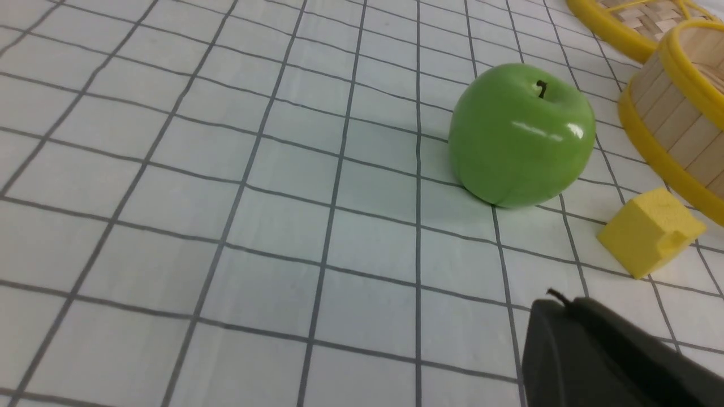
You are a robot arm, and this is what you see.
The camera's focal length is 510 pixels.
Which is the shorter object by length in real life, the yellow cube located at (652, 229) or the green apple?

The yellow cube

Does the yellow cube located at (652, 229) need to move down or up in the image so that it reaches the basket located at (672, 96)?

Up

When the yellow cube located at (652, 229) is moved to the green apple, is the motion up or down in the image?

Up

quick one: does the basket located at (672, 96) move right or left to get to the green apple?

Left

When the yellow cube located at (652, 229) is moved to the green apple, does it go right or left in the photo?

Left

